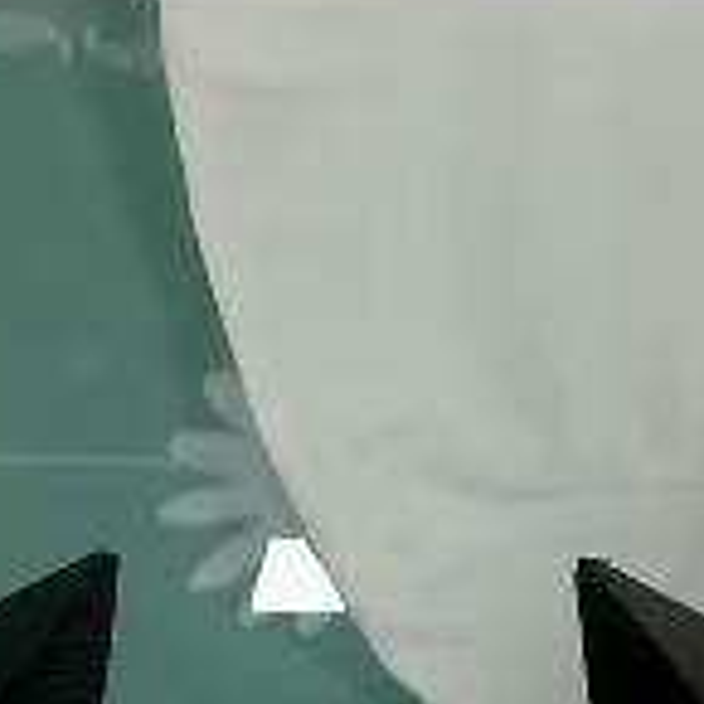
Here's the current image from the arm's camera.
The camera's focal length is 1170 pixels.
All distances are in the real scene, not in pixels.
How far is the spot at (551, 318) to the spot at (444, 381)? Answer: about 39 millimeters
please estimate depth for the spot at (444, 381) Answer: about 349 millimeters
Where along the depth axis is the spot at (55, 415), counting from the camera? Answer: about 307 millimeters
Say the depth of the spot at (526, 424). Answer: about 368 millimeters
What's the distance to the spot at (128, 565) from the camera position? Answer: about 331 millimeters
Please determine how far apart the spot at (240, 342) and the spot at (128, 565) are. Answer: about 73 millimeters
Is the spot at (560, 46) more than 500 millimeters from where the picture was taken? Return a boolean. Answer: false
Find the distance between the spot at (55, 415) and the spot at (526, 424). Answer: about 146 millimeters
